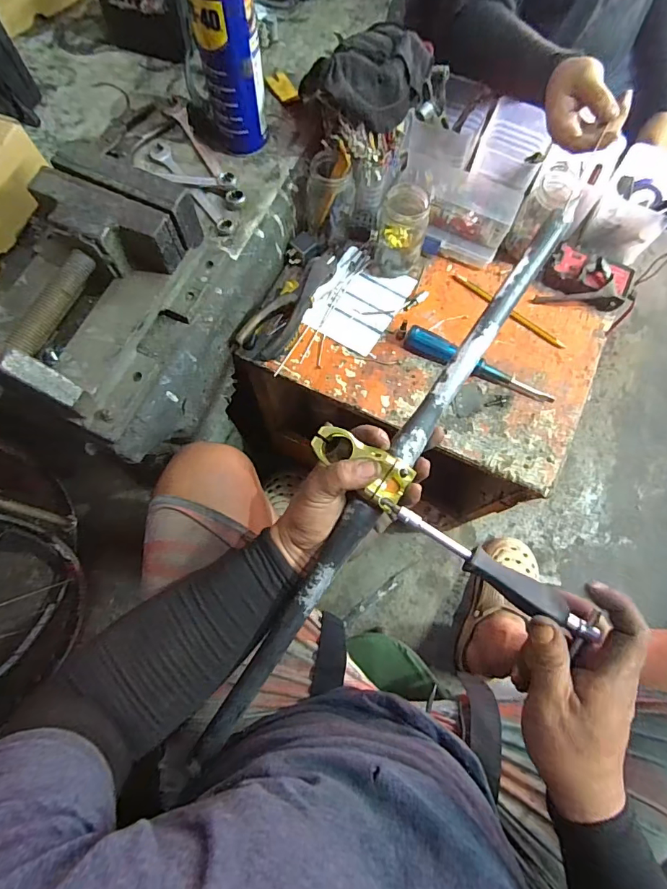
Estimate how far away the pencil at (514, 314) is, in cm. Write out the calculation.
Edge pixels: (451, 274), (564, 349)
True size parallel to the image plane ≈ 18.5 cm
Apparent size = √((564 − 451)² + (349 − 274)²) = 136 px
Focal length ≈ 450 px
Depth = focal length × true size / apparent size = 450 × 18.5 / 136 = 61.2 cm
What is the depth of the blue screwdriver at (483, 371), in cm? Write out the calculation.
Edge pixels: (404, 335), (553, 398)
True size parallel to the image plane ≈ 20.7 cm
Apparent size = √((553 − 404)² + (398 − 335)²) = 162 px
Depth = focal length × true size / apparent size = 450 × 20.7 / 162 = 57.5 cm
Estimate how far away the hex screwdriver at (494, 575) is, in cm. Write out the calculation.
Edge pixels: (381, 503), (579, 650)
True size parallel to the image plane ≈ 20.2 cm
Apparent size = √((579 − 381)² + (650 − 503)²) = 247 px
Depth = focal length × true size / apparent size = 450 × 20.2 / 247 = 36.8 cm
